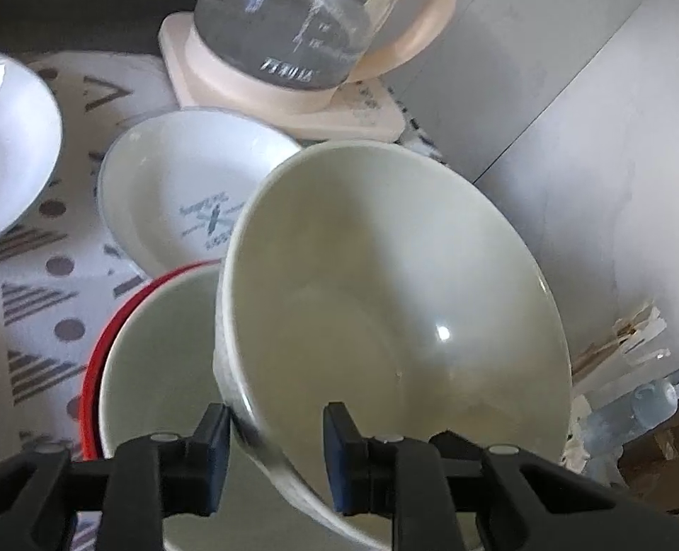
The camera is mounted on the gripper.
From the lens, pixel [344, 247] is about 9 in away.
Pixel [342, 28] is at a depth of 14 in.
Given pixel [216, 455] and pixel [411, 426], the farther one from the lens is pixel [411, 426].
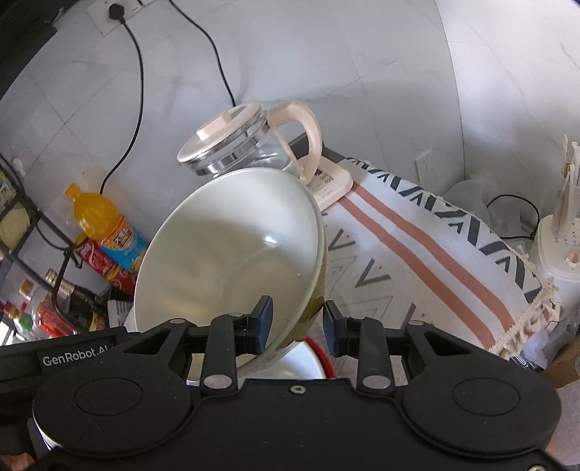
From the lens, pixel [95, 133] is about 15 in away.
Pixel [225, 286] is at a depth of 8 in.
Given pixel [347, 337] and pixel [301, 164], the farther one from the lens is pixel [301, 164].
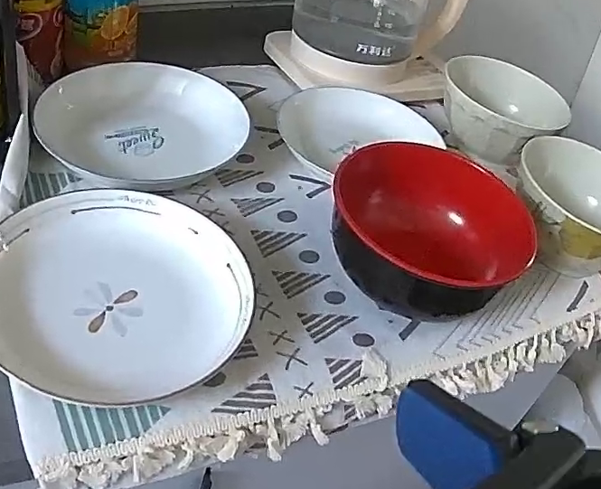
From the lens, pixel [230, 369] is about 18 in away.
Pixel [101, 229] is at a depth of 20 in.
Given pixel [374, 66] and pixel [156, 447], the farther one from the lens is pixel [374, 66].
